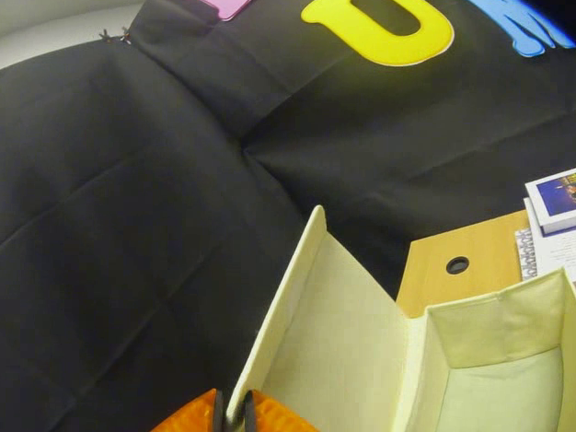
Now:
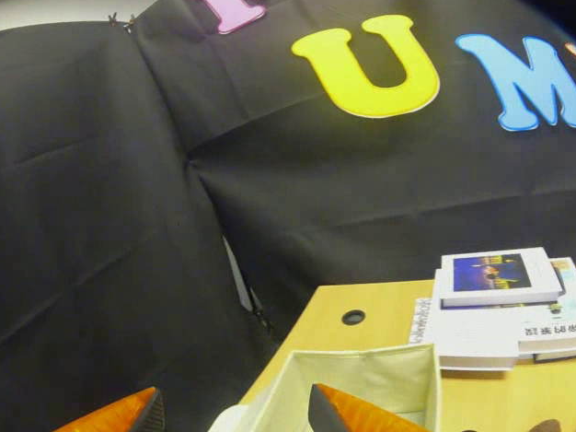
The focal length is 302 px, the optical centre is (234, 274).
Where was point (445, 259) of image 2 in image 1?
[529, 186]
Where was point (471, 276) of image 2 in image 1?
[559, 198]
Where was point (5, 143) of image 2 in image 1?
[49, 171]
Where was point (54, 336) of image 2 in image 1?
[161, 350]
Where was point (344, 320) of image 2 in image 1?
[449, 270]
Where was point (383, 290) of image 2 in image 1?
[475, 232]
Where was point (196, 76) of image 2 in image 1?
[217, 66]
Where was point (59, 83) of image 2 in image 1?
[82, 103]
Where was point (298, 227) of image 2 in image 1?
[374, 189]
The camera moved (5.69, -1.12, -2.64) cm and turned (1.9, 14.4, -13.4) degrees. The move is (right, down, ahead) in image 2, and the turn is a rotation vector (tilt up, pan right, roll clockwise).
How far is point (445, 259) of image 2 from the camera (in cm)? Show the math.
Match in image 1: (529, 186)
Lens distortion: too large to triangulate
Depth by eye ≈ 53.9 cm
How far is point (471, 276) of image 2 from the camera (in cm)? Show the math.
Match in image 1: (559, 198)
Lens distortion: too large to triangulate
Depth by eye ≈ 44.3 cm
